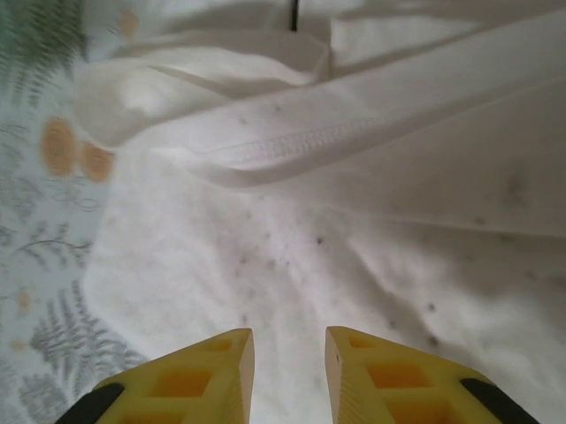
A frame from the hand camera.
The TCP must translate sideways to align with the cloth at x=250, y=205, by 1.6 cm to the left.
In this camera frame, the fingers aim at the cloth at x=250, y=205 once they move up.
